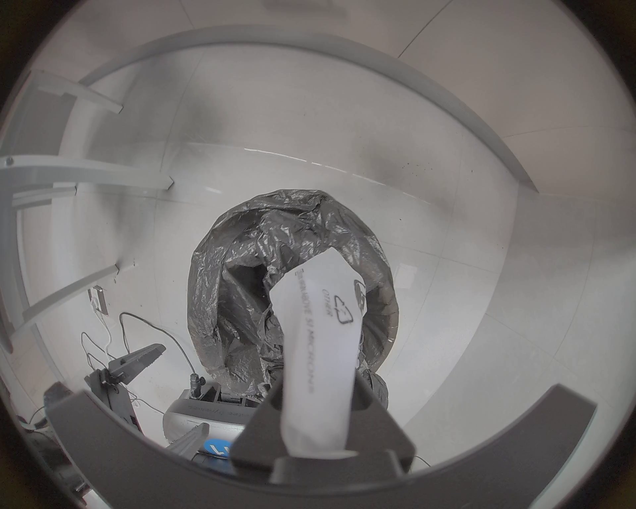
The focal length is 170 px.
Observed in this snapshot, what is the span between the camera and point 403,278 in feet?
1.50

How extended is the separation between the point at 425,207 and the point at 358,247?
0.41m

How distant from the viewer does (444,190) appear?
413mm

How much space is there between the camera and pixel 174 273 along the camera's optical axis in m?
0.36

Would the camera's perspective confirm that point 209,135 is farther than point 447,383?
No

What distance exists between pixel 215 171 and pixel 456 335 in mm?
1019

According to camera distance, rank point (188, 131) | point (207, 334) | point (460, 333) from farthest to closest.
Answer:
point (460, 333) > point (188, 131) > point (207, 334)

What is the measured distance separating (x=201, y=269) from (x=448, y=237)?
600 millimetres

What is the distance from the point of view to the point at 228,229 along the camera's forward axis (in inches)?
4.97

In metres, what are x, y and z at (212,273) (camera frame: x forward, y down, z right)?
(0.130, 0.015, -0.088)

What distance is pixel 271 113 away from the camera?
0.31 meters

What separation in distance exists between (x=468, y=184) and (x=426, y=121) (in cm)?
24.4

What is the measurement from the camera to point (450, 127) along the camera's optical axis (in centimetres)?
36.9

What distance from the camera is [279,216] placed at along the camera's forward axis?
12.5cm

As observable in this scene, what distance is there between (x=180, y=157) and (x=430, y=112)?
67.9cm

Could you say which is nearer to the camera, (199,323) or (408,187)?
(199,323)

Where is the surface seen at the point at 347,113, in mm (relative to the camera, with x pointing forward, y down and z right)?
(333, -333, 72)

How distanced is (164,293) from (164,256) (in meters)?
0.11

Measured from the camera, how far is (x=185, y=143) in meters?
0.30

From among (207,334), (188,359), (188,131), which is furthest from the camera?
(188,359)

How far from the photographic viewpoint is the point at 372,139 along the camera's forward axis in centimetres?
35.6

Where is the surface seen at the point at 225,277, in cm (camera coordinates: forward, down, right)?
(12.5, 1.8, -7.3)

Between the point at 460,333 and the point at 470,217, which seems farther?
the point at 460,333
